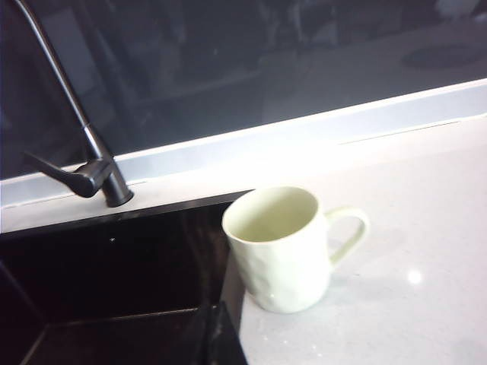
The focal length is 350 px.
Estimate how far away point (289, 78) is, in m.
0.57
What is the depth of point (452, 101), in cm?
53.8
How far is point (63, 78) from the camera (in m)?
0.52
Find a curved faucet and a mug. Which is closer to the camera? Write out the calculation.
Curved faucet: pixel (100, 172), depth ~ 55.1 cm
Mug: pixel (276, 227), depth ~ 35.5 cm
Depths: 35.5 < 55.1
Closer: mug
